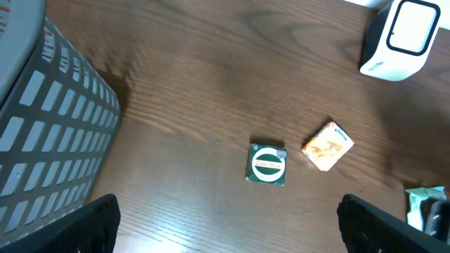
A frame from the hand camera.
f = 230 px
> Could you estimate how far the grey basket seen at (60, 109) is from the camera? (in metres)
0.206
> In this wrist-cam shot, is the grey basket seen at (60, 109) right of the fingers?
Nope
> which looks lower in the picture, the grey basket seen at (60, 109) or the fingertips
The fingertips
